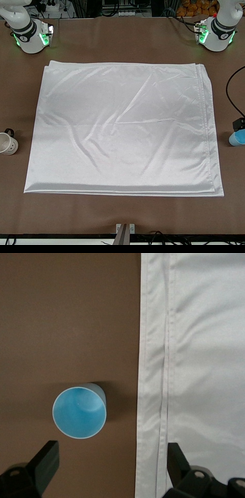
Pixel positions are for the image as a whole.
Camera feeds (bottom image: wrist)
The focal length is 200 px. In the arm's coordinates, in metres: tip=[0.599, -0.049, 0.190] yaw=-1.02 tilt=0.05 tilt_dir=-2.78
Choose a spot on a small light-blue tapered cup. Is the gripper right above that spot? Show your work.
Small light-blue tapered cup: at (79, 411)
Where the gripper would land: (120, 397)
Gap right in the image: about -0.074 m
Gap up in the image: about -0.023 m
Image right, in the arm's axes = (cos(yaw), sin(yaw)) = (cos(-1.02), sin(-1.02)) = (0.523, -0.852)
Image up, in the arm's axes = (-sin(yaw), cos(yaw)) = (0.852, 0.523)
Move = gap right * image right + gap up * image up = -0.074 * (0.523, -0.852) + (-0.023) * (0.852, 0.523) = (-0.058, 0.051) m
New position = tip + move = (0.599, -0.049) + (-0.058, 0.051) = (0.541, 0.002) m
Length of the move = sqrt((-0.058)^2 + 0.051^2) = 0.077 m
Lined up (within 0.02 m)? 0.077 >= 0.02, so no
